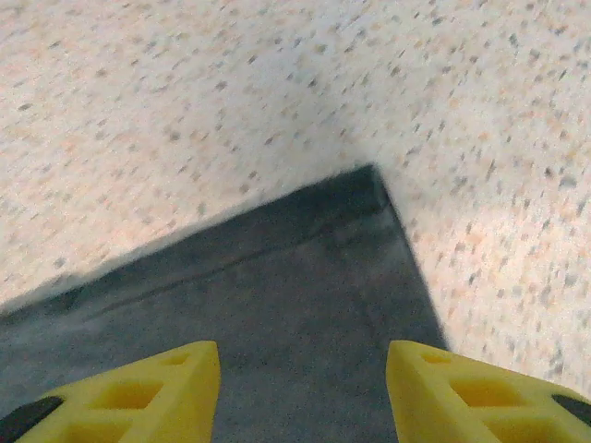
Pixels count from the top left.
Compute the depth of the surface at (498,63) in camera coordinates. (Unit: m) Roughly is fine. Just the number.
0.13
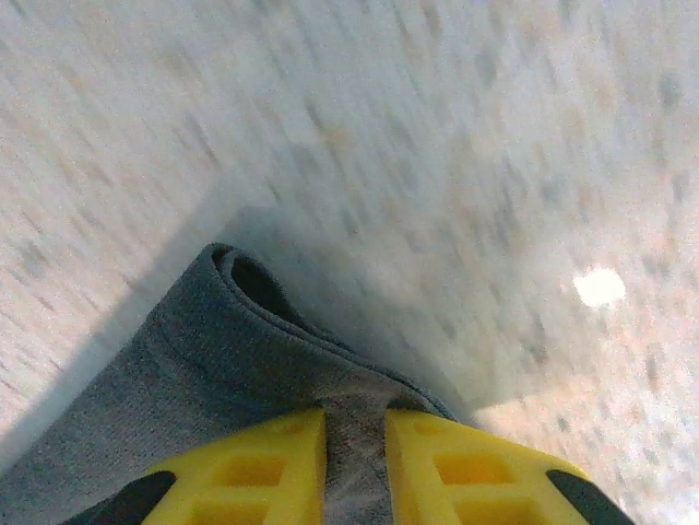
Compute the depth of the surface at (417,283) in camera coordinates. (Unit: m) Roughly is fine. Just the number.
0.08
